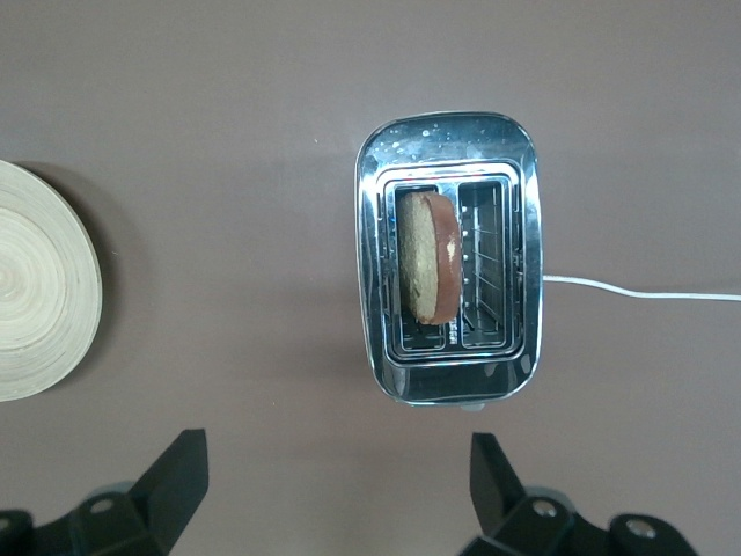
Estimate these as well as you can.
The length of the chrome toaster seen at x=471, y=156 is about 25 centimetres.
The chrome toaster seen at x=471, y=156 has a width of 15 centimetres.
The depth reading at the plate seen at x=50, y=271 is 56 centimetres.
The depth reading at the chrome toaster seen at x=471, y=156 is 36 centimetres.
